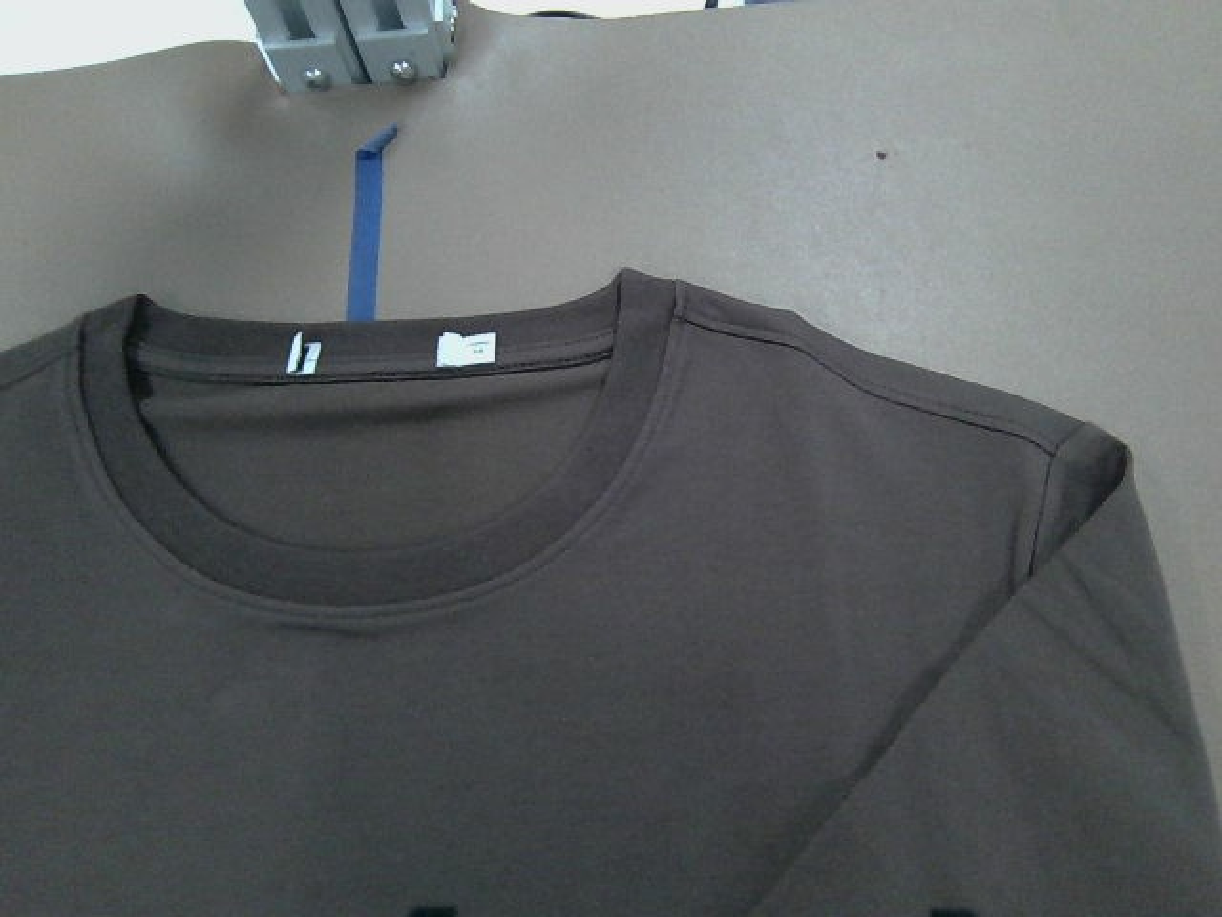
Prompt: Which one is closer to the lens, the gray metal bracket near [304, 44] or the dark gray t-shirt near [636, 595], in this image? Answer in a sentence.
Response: The nearer to the camera, of the gray metal bracket near [304, 44] and the dark gray t-shirt near [636, 595], is the dark gray t-shirt.

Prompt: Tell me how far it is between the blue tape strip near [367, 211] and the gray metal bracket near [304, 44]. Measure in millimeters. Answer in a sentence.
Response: As the crow flies, the blue tape strip near [367, 211] to the gray metal bracket near [304, 44] is 67mm.

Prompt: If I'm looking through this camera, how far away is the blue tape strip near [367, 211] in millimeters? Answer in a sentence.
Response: The blue tape strip near [367, 211] is at a depth of 339mm.

